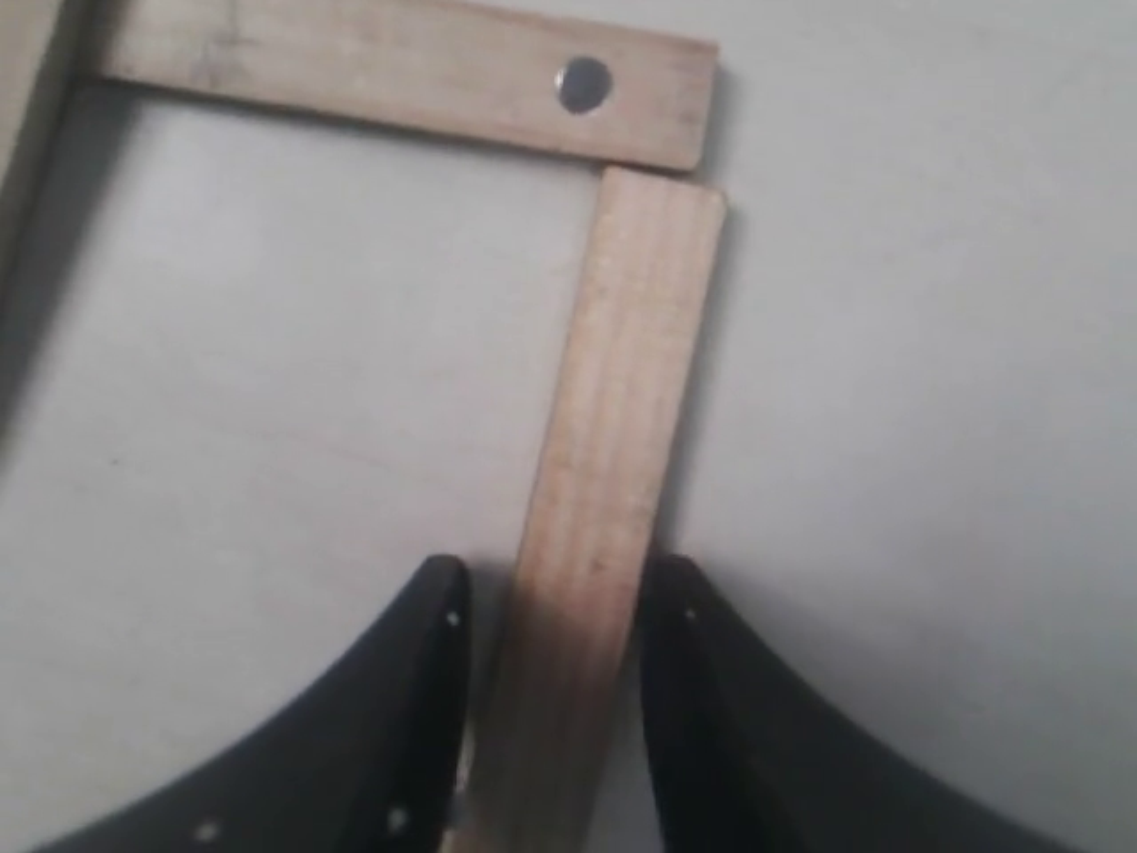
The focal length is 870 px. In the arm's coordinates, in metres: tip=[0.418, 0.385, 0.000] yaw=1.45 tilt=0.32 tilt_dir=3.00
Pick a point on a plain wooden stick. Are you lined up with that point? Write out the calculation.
Plain wooden stick: pixel (613, 409)
Going straight down, the gripper lands at: (562, 623)
Gap right in the image ≈ 0.005 m
Gap up in the image ≈ 0.030 m
Image right, in the arm's axes = (cos(yaw), sin(yaw)) = (cos(1.45), sin(1.45)) = (0.121, 0.993)
Image up, in the arm's axes = (-sin(yaw), cos(yaw)) = (-0.993, 0.121)
Move = gap right * image right + gap up * image up = 0.005 * (0.121, 0.993) + 0.030 * (-0.993, 0.121) = (-0.029, 0.009) m
Target = tip + move = (0.418, 0.385) + (-0.029, 0.009) = (0.389, 0.394) m
Distance to move = sqrt((-0.029)^2 + 0.009^2) = 0.030 m
Lined up (within 0.02 m)? 0.030 >= 0.02, so no
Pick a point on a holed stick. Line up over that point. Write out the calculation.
Holed stick: pixel (411, 80)
Going straight down, the gripper lands at: (562, 623)
Gap right in the image ≈ -0.022 m
Gap up in the image ≈ 0.072 m
Image right, in the arm's axes = (cos(yaw), sin(yaw)) = (cos(1.45), sin(1.45)) = (0.121, 0.993)
Image up, in the arm's axes = (-sin(yaw), cos(yaw)) = (-0.993, 0.121)
Move = gap right * image right + gap up * image up = -0.022 * (0.121, 0.993) + 0.072 * (-0.993, 0.121) = (-0.074, -0.013) m
Target = tip + move = (0.418, 0.385) + (-0.074, -0.013) = (0.344, 0.372) m
Distance to move = sqrt((-0.074)^2 + (-0.013)^2) = 0.075 m
Lined up before moving (within 0.02 m)? 0.075 >= 0.02, so no
